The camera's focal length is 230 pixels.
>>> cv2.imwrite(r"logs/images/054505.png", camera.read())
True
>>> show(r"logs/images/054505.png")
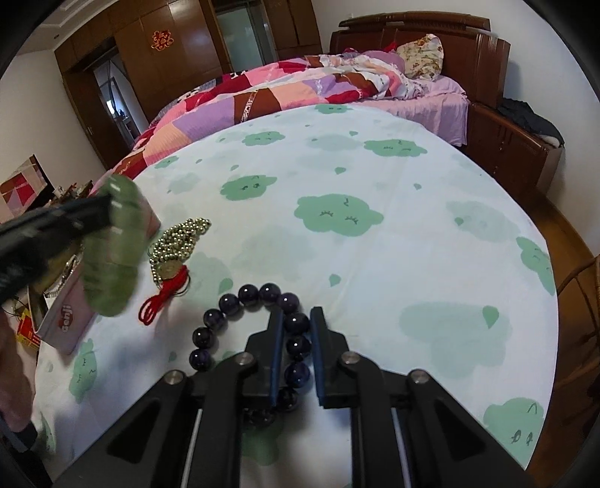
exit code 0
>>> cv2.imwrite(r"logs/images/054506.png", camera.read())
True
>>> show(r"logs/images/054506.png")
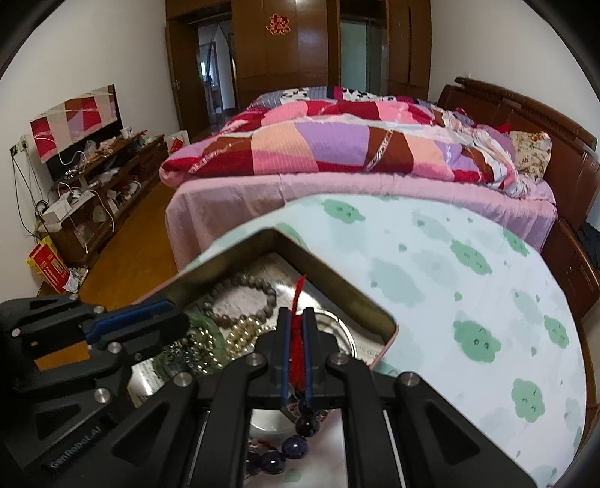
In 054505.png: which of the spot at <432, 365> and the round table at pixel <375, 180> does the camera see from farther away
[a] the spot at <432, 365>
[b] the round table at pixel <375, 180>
b
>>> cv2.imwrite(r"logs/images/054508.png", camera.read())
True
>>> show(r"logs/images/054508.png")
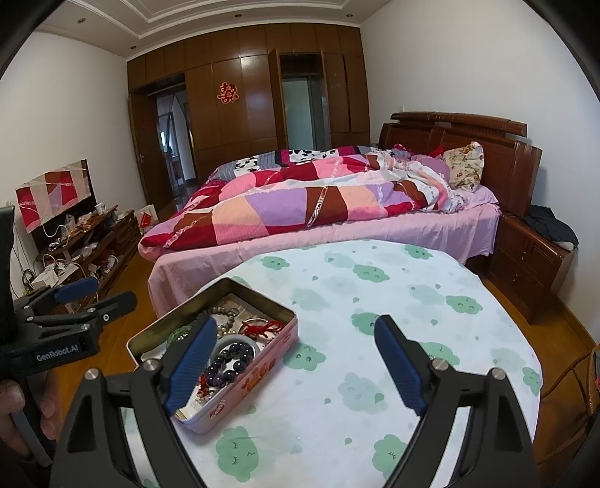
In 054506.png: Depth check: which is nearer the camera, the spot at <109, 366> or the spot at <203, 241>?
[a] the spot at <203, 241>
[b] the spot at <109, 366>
b
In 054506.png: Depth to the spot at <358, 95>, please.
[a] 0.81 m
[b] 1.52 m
b
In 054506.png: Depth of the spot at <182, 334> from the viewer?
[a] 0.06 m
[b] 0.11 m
b
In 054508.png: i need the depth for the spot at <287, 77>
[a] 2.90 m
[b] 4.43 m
a
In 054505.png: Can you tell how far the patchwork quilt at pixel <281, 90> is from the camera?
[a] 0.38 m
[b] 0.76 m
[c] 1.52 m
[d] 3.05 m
b
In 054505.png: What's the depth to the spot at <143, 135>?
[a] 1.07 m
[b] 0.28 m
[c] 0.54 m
a
